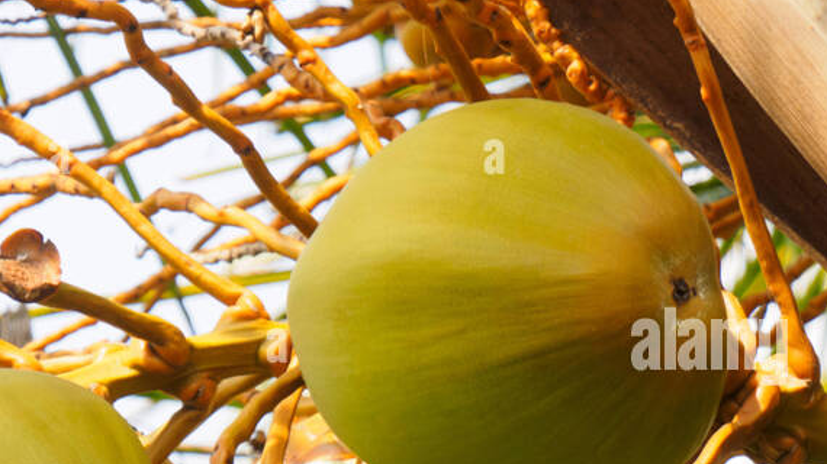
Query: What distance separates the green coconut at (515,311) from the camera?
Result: Approx. 111.5 centimeters
